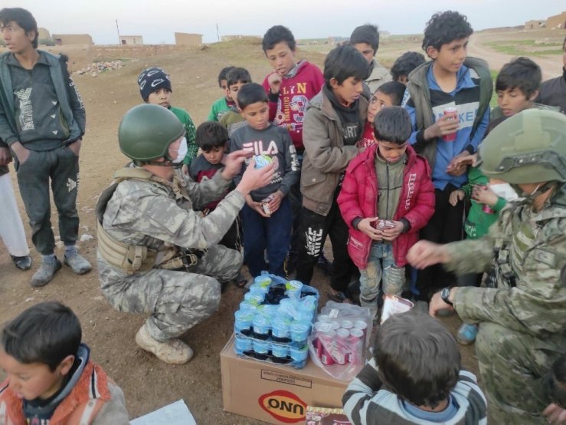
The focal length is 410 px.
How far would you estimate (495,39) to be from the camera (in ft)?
165

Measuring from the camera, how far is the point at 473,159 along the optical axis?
3.45m

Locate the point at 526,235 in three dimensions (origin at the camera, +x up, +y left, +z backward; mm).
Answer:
(-125, -1345, -2247)

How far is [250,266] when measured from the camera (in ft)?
14.0

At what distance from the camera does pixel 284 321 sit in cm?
279

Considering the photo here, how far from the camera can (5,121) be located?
4311mm

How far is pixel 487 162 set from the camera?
2081 mm

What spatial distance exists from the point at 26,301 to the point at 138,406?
2.10m

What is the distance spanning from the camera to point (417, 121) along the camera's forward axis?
142 inches

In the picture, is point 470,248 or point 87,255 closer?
point 470,248

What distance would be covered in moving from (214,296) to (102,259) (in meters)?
0.95

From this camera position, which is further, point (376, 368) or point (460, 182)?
point (460, 182)

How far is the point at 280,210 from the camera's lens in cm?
399

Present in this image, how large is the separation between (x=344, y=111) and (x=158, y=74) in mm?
2220

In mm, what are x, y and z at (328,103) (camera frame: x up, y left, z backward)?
(945, -394, -3546)

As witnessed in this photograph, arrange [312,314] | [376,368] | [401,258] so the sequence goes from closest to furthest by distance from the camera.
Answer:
1. [376,368]
2. [312,314]
3. [401,258]

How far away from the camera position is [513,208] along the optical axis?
7.98 feet

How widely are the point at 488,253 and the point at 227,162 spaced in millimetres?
2202

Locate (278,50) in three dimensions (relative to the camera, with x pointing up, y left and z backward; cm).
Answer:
(174, 5, -437)

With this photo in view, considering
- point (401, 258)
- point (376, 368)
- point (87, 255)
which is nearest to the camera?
point (376, 368)

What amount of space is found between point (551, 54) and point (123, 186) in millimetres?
29004

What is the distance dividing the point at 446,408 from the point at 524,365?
38.6 inches
